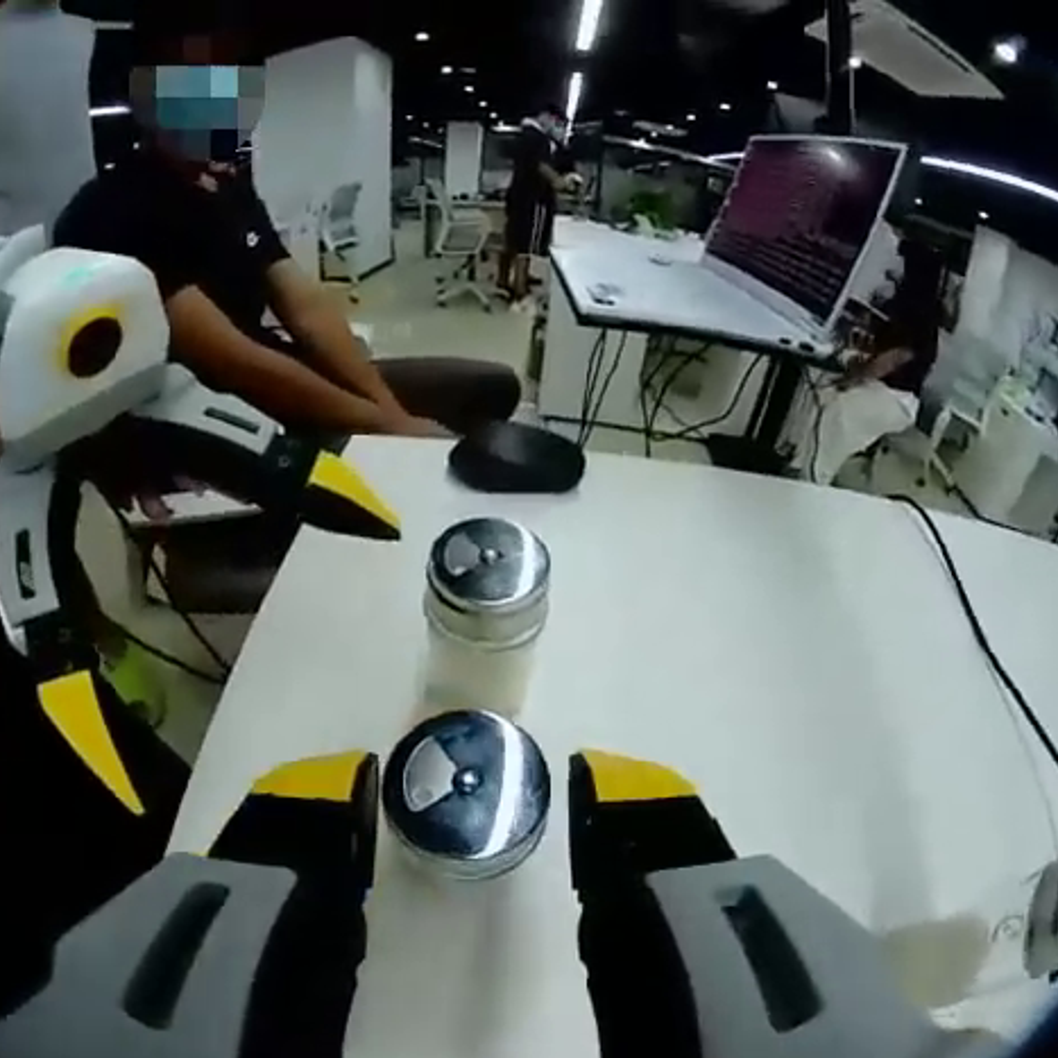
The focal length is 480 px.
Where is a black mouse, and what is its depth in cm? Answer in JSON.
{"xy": [513, 458], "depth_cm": 34.4}
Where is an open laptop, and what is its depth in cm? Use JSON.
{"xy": [796, 227], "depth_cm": 34.8}
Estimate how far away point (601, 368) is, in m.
1.782
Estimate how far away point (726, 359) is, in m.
1.674
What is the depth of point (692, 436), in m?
1.898
